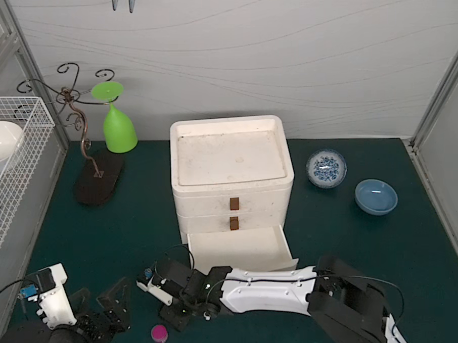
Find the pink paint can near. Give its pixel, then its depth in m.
(159, 333), 0.819 m
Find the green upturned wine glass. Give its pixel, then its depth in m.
(119, 135), 0.945 m
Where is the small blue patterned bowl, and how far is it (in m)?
(327, 168), 1.140 m
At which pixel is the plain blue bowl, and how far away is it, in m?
(377, 197), 1.076 m
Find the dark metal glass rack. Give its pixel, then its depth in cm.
(92, 186), 110.1 cm
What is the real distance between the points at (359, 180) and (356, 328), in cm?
64.2
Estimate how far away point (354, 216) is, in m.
1.072
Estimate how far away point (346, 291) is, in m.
0.576
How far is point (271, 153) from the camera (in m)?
0.881
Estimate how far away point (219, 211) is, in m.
0.857
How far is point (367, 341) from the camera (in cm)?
50.4
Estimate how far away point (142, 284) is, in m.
0.789
